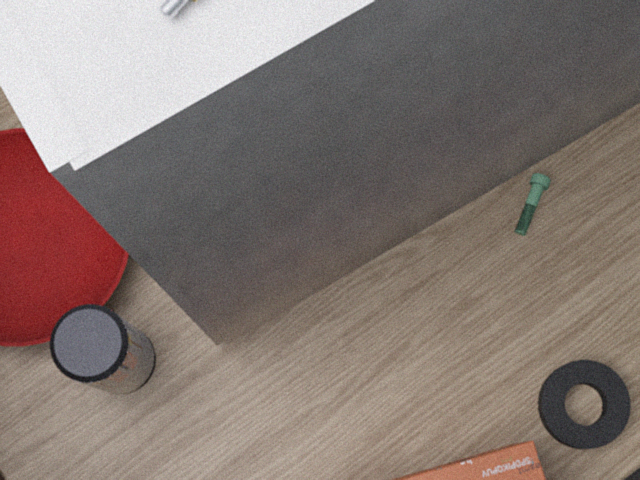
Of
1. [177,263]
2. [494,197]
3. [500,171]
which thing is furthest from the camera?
[494,197]

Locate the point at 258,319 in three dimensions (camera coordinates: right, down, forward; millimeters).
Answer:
(-46, 60, 911)

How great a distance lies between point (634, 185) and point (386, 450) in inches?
11.27

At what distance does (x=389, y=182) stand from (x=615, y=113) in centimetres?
32.0

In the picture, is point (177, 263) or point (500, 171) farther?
point (500, 171)

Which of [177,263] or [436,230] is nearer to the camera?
[177,263]

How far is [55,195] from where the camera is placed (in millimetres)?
964

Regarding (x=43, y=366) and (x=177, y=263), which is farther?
(x=43, y=366)

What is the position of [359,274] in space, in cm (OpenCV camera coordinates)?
(3.1, 2.7, 95.3)

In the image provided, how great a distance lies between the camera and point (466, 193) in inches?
35.76

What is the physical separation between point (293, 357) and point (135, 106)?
0.559 m

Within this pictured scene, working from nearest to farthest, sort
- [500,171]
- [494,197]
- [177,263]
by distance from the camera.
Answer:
[177,263], [500,171], [494,197]

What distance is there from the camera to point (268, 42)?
404 millimetres

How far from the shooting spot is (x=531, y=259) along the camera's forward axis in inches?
37.53

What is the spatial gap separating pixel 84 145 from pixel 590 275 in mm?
626

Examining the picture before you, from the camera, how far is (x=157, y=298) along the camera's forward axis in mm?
952

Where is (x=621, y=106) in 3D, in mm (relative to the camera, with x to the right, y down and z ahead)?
(232, -103, 938)

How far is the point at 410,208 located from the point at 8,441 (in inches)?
14.29

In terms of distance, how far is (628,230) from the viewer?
0.956 meters

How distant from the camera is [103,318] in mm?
814

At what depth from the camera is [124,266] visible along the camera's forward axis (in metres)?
0.916

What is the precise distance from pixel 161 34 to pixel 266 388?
563mm

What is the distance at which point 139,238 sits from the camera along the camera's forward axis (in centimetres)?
51.7
